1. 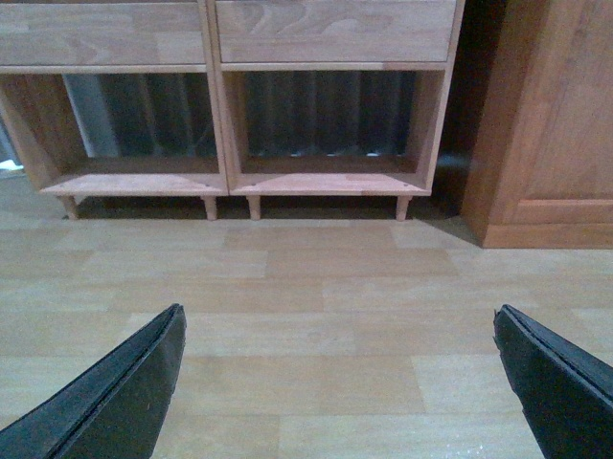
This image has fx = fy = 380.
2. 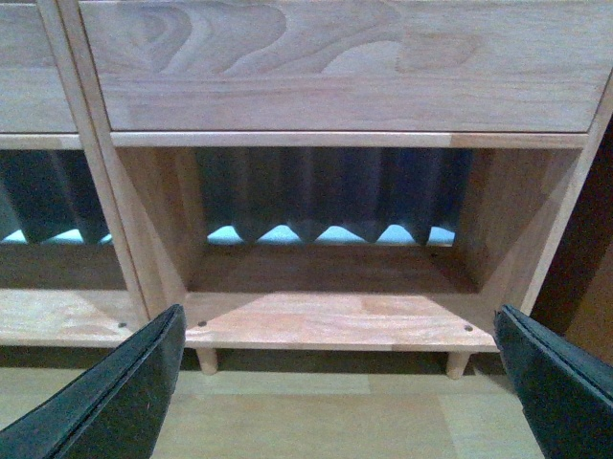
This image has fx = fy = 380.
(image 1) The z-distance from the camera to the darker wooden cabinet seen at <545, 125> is 89.9 cm.
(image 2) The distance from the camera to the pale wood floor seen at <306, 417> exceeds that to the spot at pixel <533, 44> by 30.0 cm.
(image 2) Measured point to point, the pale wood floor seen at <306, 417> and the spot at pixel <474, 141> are 51.8 cm apart.
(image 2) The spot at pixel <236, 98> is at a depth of 38.5 cm.
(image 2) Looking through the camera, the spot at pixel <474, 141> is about 39.8 cm away.
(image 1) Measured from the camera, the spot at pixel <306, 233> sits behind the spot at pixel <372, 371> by 41.8 cm.
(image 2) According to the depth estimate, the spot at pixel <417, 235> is 82.1 cm from the camera.
